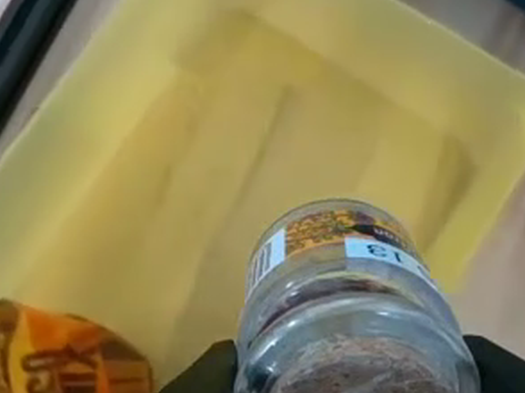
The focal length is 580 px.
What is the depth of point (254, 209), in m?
0.306
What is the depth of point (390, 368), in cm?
7.9
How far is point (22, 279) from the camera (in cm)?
29.7
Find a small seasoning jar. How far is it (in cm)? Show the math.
Pixel: (356, 381)
Edge pixels: (240, 359), (470, 359)
Apparent size = 470 - 240 = 230 px
Physical size: about 3.4 cm
Distance = focal length * physical size / apparent size = 580 * 3.4 / 230 = 8.6 cm
